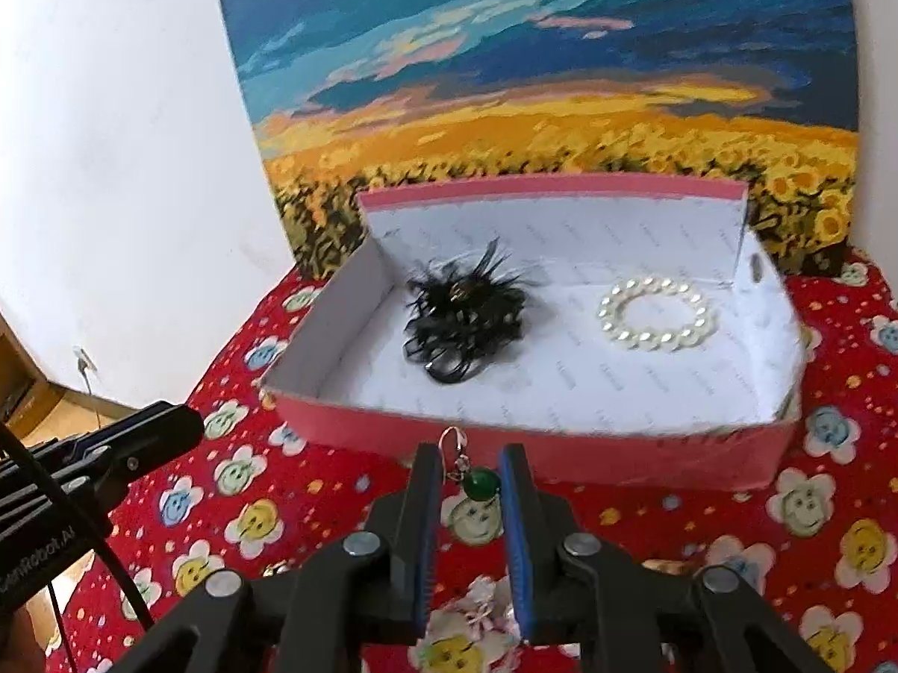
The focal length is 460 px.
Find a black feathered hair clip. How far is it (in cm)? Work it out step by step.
Position in the image: (467, 313)
Opposite edges: (441, 269), (484, 365)
Span in the image = sqrt((484 - 441)**2 + (365 - 269)**2) = 105 px
Real span ~ 6.8 cm
Distance from the camera = focal length * real span / span in the image = 460 * 6.8 / 105 = 29.8 cm
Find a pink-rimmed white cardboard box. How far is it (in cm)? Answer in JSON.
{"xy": [708, 415], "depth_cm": 21.8}
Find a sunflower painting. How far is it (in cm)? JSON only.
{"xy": [438, 0], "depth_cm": 25.1}
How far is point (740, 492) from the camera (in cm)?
18.2
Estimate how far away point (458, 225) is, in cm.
32.2
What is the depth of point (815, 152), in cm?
23.0
